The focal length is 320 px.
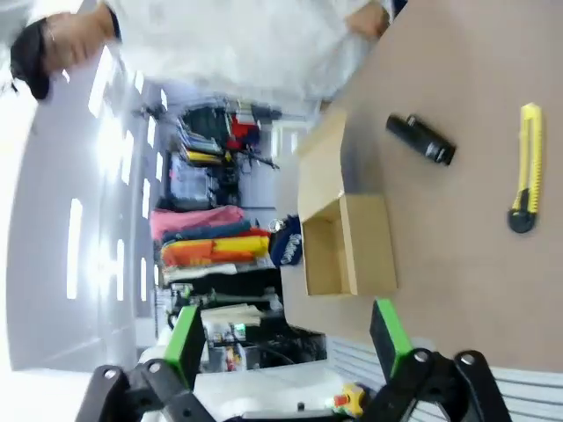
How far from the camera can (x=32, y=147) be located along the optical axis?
80.34 inches

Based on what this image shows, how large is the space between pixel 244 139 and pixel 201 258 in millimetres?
2715

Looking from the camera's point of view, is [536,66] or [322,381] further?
[322,381]

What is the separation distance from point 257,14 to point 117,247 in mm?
5055

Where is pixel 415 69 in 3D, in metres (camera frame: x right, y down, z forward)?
(0.224, -0.249, 0.463)

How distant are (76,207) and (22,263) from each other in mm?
1371

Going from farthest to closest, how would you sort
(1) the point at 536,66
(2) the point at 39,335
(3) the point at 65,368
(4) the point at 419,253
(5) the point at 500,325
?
(3) the point at 65,368, (2) the point at 39,335, (4) the point at 419,253, (5) the point at 500,325, (1) the point at 536,66

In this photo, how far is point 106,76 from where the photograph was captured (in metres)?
3.532

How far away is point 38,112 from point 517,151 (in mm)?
3073

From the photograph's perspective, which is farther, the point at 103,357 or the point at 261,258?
the point at 103,357

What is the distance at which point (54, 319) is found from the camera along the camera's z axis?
7.728 feet

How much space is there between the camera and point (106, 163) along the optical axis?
13.745 ft

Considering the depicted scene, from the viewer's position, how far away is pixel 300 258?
3.350ft

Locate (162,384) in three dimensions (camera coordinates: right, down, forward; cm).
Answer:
(-3.9, 5.4, 8.8)

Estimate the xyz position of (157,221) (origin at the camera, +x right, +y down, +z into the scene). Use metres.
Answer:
(-0.916, 0.035, 2.209)

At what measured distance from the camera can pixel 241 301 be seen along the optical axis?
2.183m

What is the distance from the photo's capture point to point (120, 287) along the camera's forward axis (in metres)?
4.911

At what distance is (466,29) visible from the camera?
0.338m

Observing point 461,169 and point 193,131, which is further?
point 193,131

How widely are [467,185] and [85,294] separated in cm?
408.1

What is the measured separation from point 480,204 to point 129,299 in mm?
6259

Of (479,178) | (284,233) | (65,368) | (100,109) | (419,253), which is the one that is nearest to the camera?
(479,178)

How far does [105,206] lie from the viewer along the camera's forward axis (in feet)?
13.615
